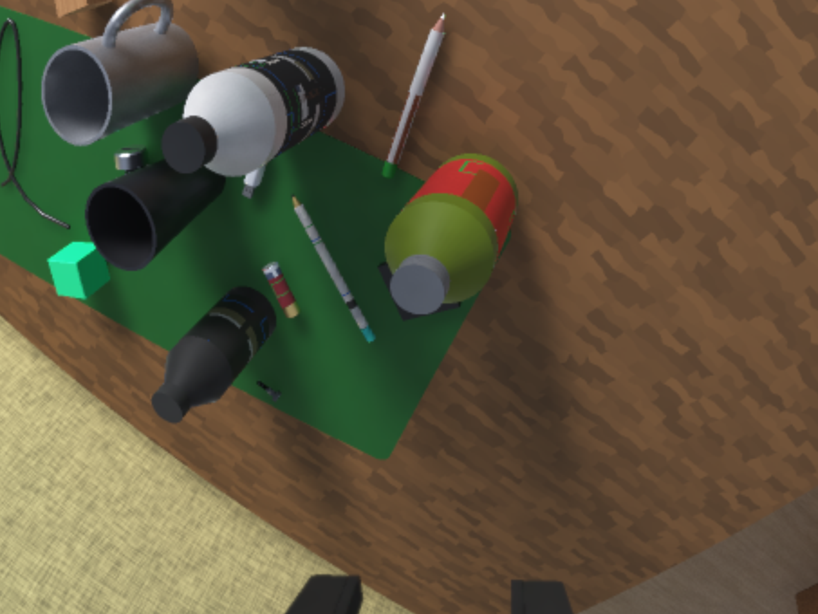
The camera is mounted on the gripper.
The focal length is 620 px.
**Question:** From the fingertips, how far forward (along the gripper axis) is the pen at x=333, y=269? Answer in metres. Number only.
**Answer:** 0.423

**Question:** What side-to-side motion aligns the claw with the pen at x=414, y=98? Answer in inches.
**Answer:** 2.2 left

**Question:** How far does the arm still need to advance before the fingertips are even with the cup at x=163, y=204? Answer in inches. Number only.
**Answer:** 12.7

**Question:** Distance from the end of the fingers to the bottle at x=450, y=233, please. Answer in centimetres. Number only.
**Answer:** 27.5

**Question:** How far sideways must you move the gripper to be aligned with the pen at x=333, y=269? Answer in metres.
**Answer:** 0.134 left

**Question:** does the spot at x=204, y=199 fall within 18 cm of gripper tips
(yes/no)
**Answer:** No

